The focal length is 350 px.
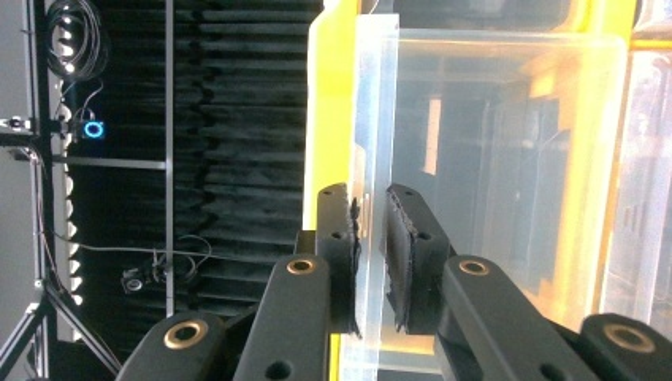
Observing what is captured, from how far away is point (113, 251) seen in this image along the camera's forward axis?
2.07 meters

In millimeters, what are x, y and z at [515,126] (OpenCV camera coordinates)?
(71, -25, 135)

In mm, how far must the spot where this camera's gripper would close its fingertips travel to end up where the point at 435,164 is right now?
49

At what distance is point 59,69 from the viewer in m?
1.17

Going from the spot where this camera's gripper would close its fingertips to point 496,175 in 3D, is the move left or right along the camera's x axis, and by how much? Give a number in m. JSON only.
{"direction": "right", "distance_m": 0.059}

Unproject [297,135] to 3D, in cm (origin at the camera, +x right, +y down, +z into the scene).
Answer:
(-22.2, -31.5, 197.5)

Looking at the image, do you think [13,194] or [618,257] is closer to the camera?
[618,257]

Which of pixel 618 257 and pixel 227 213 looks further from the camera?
pixel 227 213

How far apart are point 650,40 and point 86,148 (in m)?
2.55

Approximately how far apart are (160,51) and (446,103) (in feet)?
7.41

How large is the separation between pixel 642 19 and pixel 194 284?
2.27 meters

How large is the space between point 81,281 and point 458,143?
2.62m

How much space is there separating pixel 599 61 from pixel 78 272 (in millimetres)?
2674

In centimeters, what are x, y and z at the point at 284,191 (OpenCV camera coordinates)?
(-30.1, 0.3, 201.4)

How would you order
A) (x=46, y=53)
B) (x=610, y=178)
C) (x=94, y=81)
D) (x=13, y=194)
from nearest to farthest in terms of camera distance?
(x=610, y=178)
(x=46, y=53)
(x=94, y=81)
(x=13, y=194)

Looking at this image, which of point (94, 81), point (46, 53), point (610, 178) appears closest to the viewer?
point (610, 178)

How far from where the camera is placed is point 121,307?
82.69 inches

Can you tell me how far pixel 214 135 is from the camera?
200.7 cm

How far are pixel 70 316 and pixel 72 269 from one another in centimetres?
115.8

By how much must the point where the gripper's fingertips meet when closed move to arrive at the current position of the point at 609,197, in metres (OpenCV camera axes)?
(0.077, -0.005, -0.005)

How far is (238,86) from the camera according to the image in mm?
1973

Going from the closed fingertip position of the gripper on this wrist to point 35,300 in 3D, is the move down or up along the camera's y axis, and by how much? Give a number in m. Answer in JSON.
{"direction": "down", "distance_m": 0.369}

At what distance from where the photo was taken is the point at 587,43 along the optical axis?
0.10 m

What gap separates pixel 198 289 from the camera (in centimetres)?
210.1

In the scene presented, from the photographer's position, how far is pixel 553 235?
130mm

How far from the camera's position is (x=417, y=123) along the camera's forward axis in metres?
0.14
